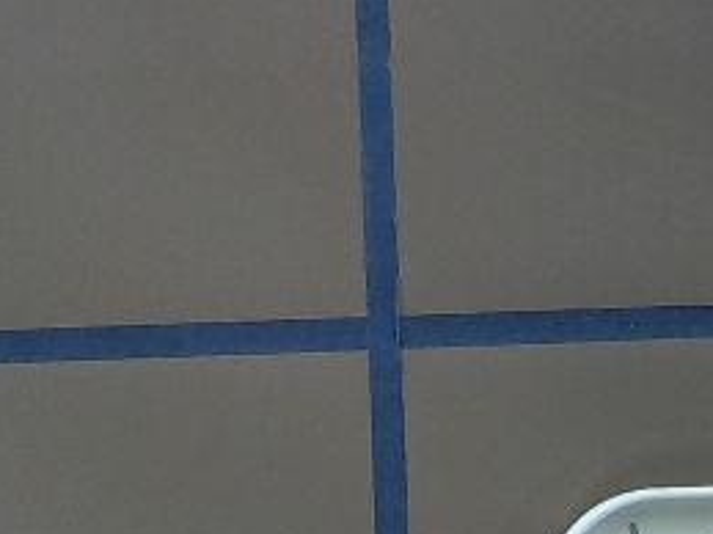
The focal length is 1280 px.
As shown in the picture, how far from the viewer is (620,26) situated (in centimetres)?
38.8

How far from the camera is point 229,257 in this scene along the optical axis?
0.377 m

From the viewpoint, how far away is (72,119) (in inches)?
14.80

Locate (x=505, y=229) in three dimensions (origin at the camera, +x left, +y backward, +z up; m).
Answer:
(-0.044, -0.383, 0.011)

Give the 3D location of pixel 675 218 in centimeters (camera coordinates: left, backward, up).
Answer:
(-9.6, -38.7, 1.4)

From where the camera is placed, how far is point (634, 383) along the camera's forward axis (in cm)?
38.3

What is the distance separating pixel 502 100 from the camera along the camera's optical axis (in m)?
0.385

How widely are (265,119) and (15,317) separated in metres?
0.094

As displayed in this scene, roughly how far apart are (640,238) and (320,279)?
96 millimetres

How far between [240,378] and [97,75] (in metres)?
0.099

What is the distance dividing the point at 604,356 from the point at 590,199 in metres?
0.047

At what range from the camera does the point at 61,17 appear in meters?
0.377

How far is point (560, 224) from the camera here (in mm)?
384

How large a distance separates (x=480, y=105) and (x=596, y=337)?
0.077m

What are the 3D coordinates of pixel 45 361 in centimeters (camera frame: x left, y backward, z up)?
(9.1, -37.2, -2.8)

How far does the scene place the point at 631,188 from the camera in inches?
15.20

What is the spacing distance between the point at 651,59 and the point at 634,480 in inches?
4.97

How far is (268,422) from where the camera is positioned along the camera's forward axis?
1.231ft
